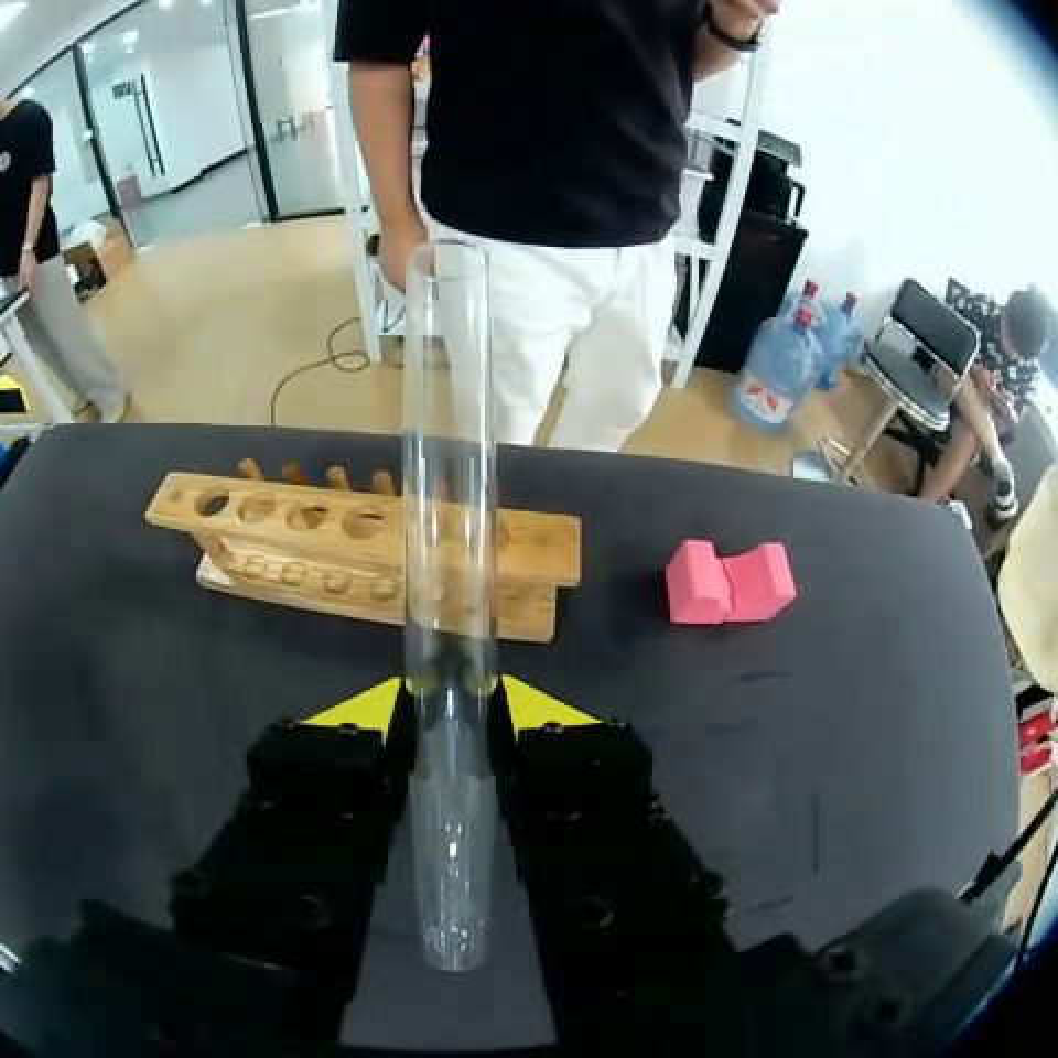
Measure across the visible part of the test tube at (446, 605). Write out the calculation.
Actual span: about 1.9 cm
Edge pixels: (407, 606), (493, 605)
Span in the image = sqrt((493 - 407)^2 + (606 - 605)^2) = 86 px
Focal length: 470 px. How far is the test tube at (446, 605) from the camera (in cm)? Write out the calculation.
Distance from the camera = focal length * actual span / span in the image = 470 * 1.9 / 86 = 10.4 cm
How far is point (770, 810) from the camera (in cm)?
20.0
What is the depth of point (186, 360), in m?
1.755
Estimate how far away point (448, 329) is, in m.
0.107
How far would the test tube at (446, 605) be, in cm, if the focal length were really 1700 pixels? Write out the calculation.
Distance from the camera = focal length * actual span / span in the image = 1700 * 1.9 / 86 = 37.6 cm
